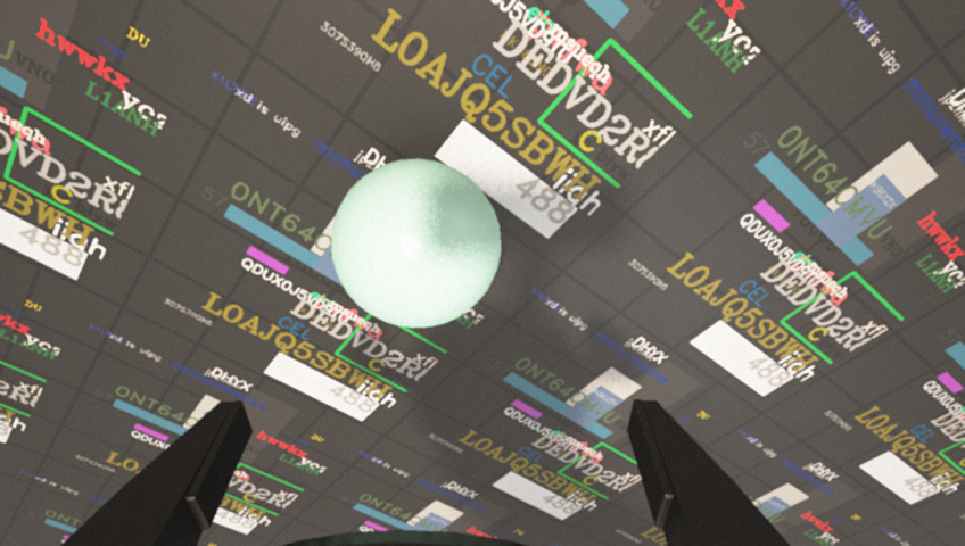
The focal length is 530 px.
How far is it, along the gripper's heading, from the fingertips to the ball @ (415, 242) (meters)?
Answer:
0.070 meters
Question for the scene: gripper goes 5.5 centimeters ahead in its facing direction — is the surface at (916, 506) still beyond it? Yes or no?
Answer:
Yes
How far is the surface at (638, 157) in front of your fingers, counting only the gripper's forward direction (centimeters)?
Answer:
13.1 centimeters
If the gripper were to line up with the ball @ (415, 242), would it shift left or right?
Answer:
Left
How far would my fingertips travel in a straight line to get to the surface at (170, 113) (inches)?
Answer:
7.3 inches
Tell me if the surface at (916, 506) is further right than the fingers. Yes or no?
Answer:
Yes
